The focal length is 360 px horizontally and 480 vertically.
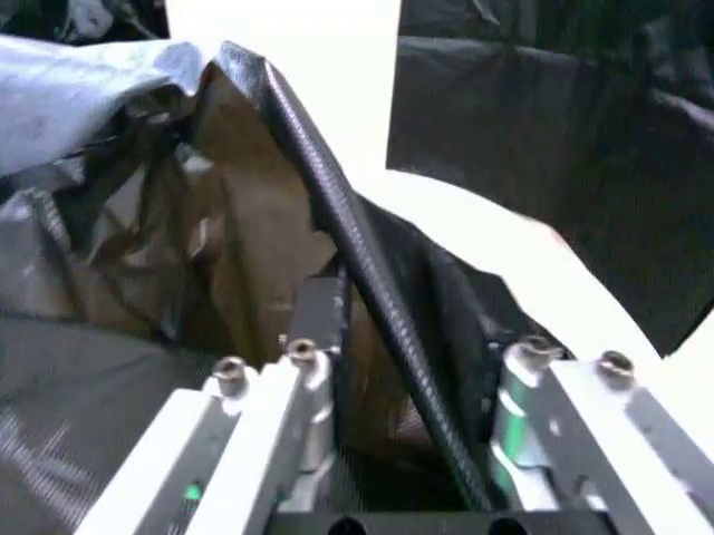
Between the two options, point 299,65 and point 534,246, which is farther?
point 299,65

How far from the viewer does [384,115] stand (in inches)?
16.66

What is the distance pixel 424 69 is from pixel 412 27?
1.10 inches

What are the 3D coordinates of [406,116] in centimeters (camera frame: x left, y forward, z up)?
(-5.0, 33.2, 10.5)

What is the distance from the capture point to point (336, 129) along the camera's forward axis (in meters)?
0.472

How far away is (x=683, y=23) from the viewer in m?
0.226

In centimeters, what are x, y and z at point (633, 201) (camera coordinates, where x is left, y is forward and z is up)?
(-21.5, 27.1, 3.9)

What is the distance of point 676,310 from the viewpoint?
0.829 ft

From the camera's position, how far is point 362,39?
1.331 ft

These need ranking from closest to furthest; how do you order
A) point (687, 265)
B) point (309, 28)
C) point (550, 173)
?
point (687, 265) → point (550, 173) → point (309, 28)

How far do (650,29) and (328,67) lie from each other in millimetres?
315

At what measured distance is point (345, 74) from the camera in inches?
17.08

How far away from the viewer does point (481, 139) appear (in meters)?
0.334

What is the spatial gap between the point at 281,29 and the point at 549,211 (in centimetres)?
36.2

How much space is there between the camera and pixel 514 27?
28.4 centimetres

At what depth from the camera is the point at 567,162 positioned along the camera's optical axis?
31.2 cm

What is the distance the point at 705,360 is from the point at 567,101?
20.4 cm

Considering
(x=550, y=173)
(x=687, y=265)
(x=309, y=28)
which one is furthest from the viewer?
(x=309, y=28)

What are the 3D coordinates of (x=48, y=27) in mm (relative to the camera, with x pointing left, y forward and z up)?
(484, 573, 289)

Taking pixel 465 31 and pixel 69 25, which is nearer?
pixel 465 31

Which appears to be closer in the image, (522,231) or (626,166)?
(626,166)

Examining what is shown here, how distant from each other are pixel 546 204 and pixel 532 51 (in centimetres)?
10.9

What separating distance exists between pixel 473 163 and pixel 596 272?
0.424 ft
